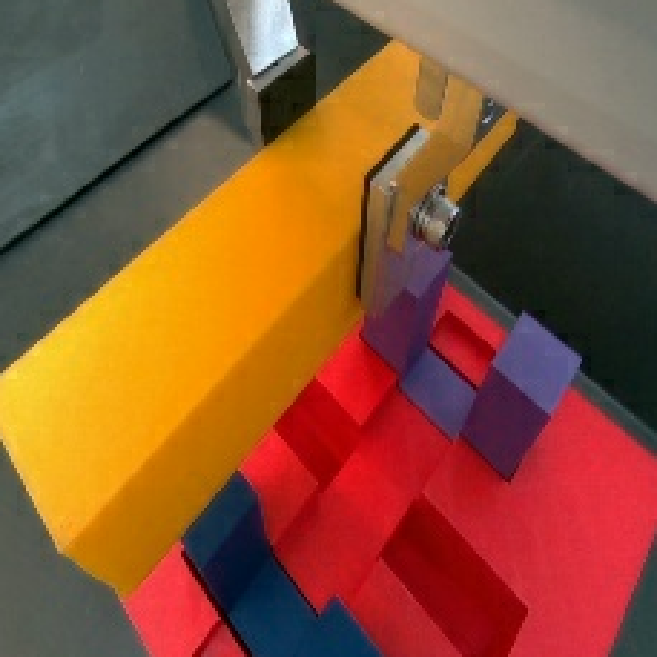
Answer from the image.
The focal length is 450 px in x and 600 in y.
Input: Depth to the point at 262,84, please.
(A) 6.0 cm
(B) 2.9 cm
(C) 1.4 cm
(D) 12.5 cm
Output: D
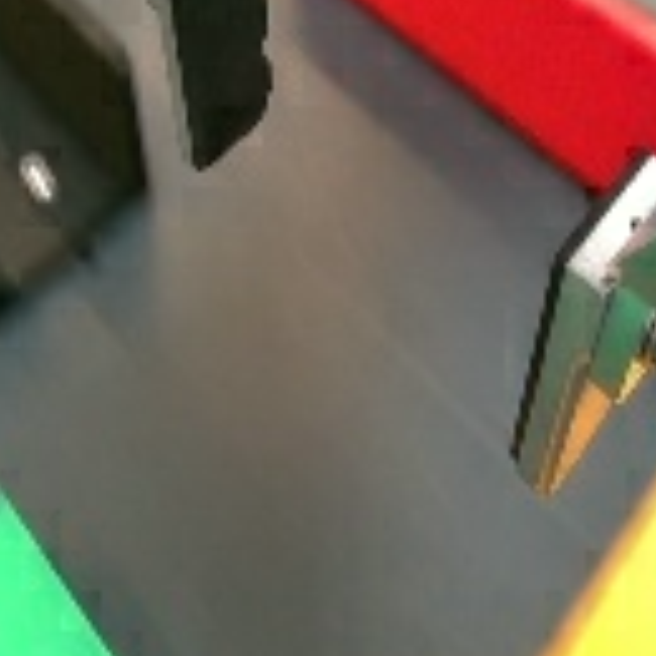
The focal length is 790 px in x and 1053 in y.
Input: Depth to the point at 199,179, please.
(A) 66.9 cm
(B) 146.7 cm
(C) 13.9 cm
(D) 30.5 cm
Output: D
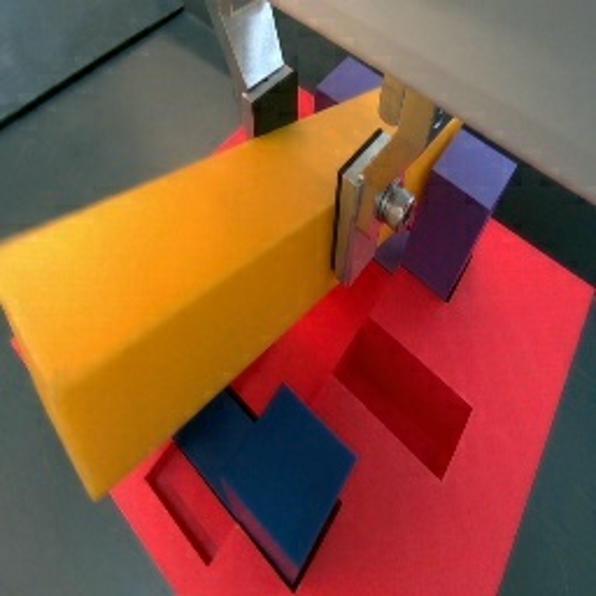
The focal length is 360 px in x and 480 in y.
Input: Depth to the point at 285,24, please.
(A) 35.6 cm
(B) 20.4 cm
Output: A
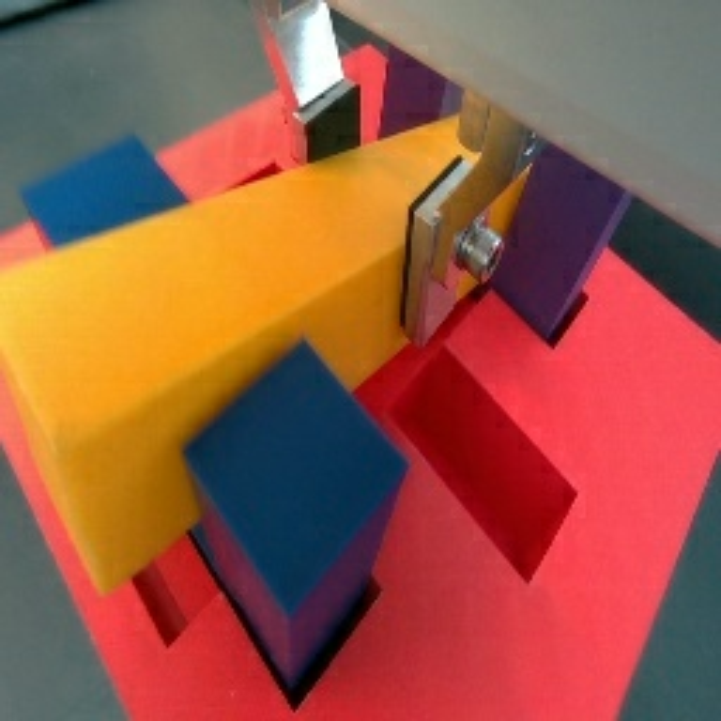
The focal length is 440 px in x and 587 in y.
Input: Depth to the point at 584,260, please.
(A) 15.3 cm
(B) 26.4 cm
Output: A
